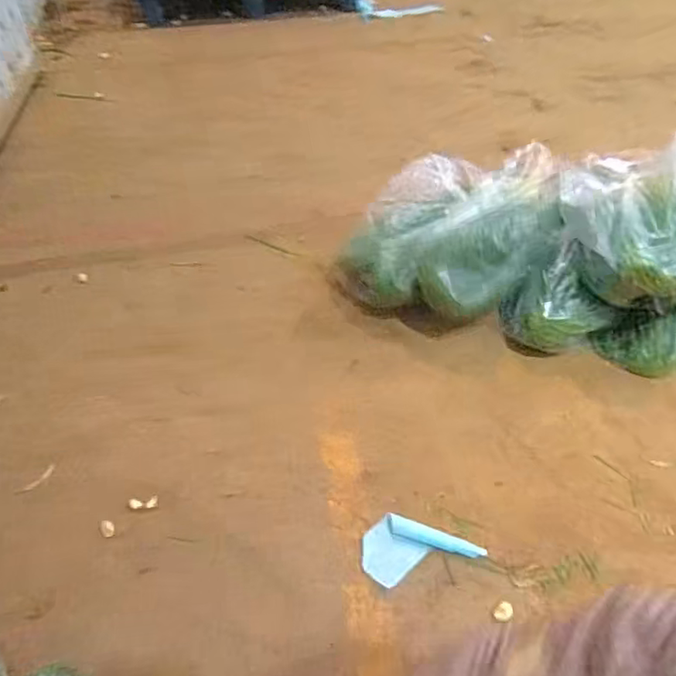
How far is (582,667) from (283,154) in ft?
5.076

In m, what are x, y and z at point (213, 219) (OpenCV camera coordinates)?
(-0.310, -0.295, 1.423)

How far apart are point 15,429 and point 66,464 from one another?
0.112m

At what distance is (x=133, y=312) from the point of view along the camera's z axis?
1119 millimetres

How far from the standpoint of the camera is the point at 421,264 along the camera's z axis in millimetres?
1012

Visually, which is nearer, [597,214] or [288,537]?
[288,537]

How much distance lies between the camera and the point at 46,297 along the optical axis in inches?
44.87

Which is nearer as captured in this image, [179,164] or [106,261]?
[106,261]

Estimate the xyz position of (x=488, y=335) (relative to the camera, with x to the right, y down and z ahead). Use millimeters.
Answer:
(265, -5, 1044)

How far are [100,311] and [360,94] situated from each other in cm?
113.9

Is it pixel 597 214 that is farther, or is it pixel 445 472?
pixel 597 214

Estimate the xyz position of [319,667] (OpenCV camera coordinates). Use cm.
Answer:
(-2.3, 38.4, 67.3)

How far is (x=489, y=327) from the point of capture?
105.7 centimetres

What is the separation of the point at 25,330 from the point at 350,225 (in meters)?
0.689

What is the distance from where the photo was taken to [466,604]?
72.3 centimetres

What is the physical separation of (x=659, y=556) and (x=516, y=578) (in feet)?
0.642

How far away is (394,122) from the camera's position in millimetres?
1755

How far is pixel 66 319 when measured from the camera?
1.099m

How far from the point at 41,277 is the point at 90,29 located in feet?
5.049

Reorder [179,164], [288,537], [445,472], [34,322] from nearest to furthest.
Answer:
[288,537] → [445,472] → [34,322] → [179,164]

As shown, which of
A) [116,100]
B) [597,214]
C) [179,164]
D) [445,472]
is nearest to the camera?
[445,472]

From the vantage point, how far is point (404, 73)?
6.215 feet

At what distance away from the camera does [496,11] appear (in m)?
2.321
